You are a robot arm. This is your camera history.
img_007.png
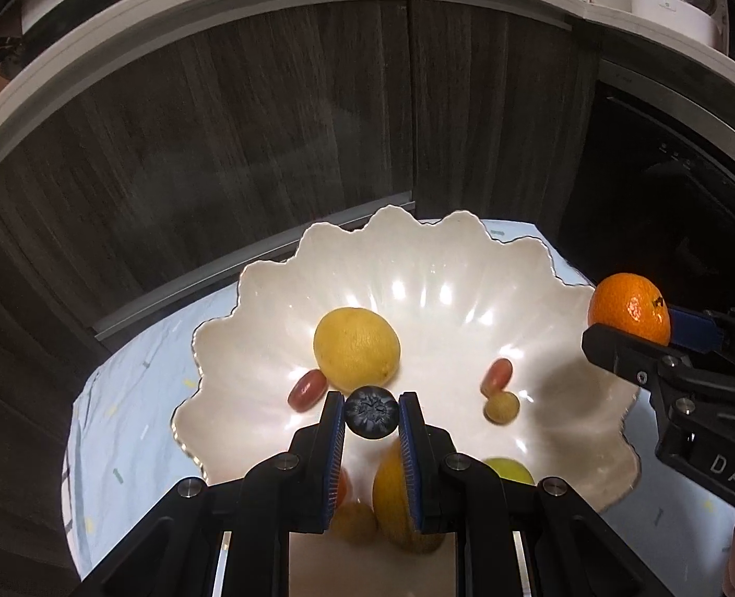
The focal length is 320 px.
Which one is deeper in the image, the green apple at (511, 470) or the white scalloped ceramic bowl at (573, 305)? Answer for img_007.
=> The white scalloped ceramic bowl.
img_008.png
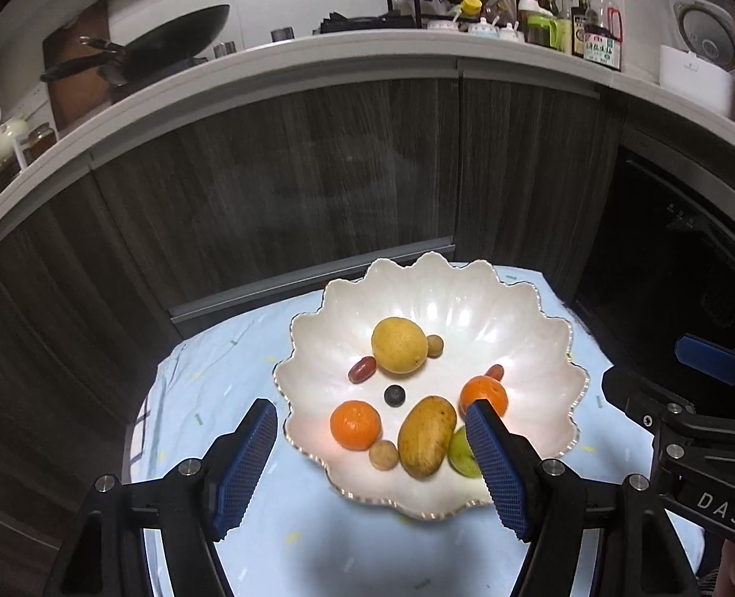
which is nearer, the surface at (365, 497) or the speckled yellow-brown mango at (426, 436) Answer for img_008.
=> The surface at (365, 497).
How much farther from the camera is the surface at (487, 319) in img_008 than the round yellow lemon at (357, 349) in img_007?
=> 15.7 cm.
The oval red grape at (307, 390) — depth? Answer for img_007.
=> Approximately 21.1 cm.
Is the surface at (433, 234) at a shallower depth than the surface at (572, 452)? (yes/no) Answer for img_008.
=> No.
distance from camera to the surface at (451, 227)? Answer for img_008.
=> Approximately 59.6 cm.
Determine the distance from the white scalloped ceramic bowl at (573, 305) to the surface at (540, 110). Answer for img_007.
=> Approximately 48.0 cm.
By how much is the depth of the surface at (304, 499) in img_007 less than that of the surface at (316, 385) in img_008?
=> 23.6 cm.
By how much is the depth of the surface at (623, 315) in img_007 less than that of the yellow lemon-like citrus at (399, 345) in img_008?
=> 19.5 cm.
